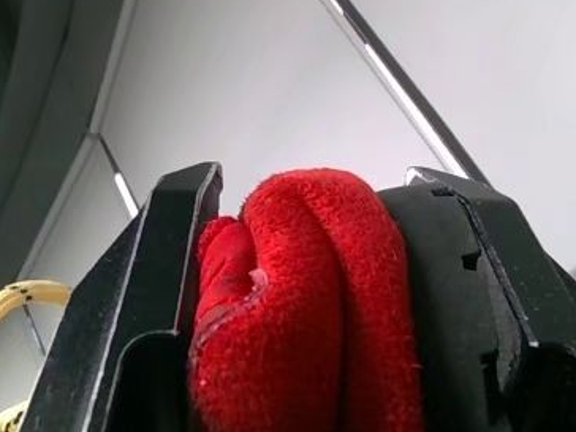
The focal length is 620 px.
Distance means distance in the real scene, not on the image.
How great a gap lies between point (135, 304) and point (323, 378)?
21mm

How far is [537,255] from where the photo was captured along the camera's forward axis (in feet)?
0.23

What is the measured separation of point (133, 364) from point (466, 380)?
3.4 centimetres

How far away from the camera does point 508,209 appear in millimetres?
76

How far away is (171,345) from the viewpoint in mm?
62

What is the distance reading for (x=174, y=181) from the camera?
3.33 inches

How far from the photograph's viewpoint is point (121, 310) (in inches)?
2.54

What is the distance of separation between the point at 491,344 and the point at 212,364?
0.096 ft

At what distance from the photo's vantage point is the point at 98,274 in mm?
70

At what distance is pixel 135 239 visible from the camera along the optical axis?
7.3 centimetres

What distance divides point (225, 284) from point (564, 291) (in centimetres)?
3.6

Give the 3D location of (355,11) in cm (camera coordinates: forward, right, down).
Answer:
(117.6, 13.2, -40.3)

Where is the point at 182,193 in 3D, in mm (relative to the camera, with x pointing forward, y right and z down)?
(80, -14, -3)

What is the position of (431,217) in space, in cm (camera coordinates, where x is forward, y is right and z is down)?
(7.6, 1.8, 0.0)

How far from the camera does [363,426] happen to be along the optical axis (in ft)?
0.21

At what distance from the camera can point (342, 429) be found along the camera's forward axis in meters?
0.07
